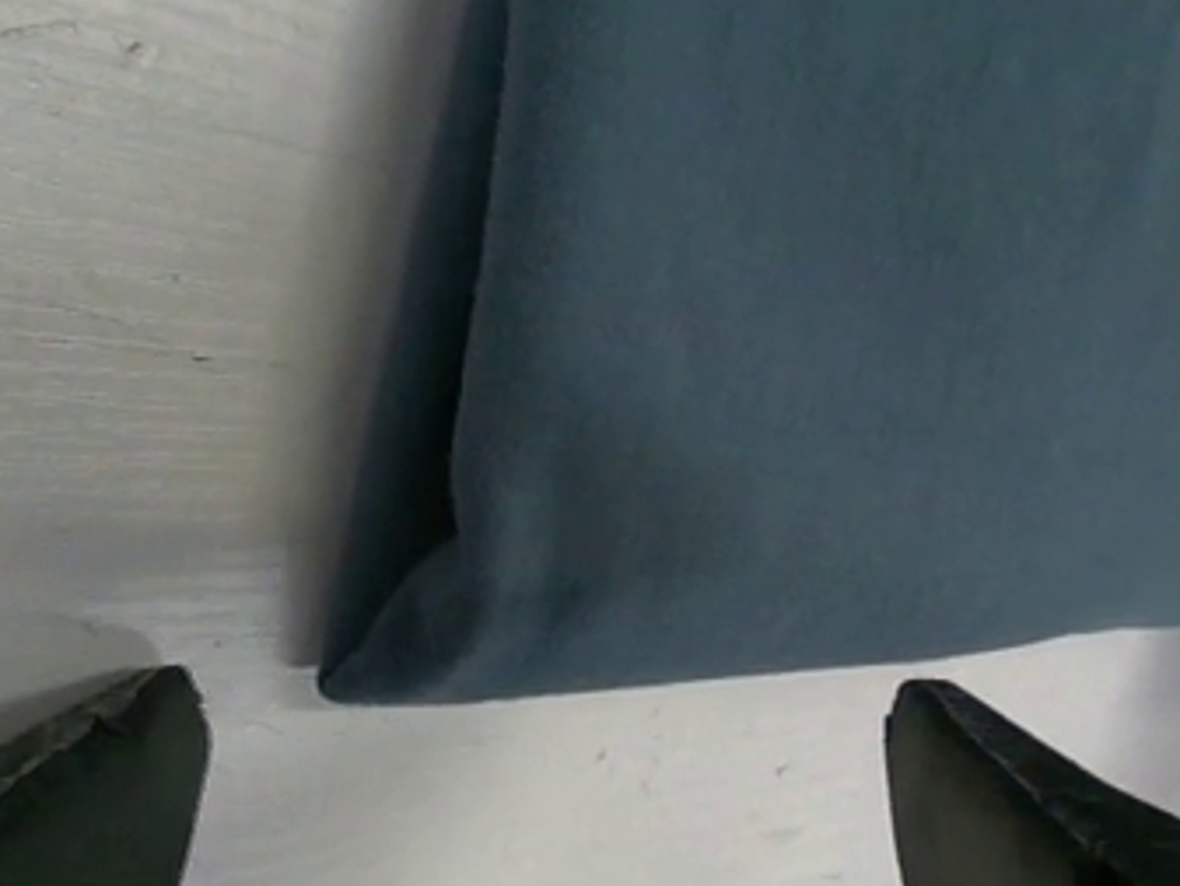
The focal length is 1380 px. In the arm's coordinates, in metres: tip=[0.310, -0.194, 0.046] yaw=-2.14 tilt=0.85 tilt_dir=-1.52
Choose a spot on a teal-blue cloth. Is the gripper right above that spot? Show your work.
Teal-blue cloth: pixel (975, 99)
Going straight down, the gripper lands at: (440, 650)
Error right in the picture ≈ 0.095 m
Error up in the picture ≈ 0.055 m
Picture right, in the arm's axes = (cos(yaw), sin(yaw)) = (cos(-2.14), sin(-2.14)) = (-0.539, -0.842)
Picture up, in the arm's axes = (-sin(yaw), cos(yaw)) = (0.842, -0.539)
Move = error right · picture right + error up · picture up = 0.095 · (-0.539, -0.842) + 0.055 · (0.842, -0.539) = (-0.005, -0.110) m
Target = tip + move = (0.310, -0.194) + (-0.005, -0.110) = (0.305, -0.304) m
Length of the move = √((-0.005)² + (-0.110)²) = 0.110 m
Lined up (within 0.02 m)? 0.110 ≥ 0.02, so no
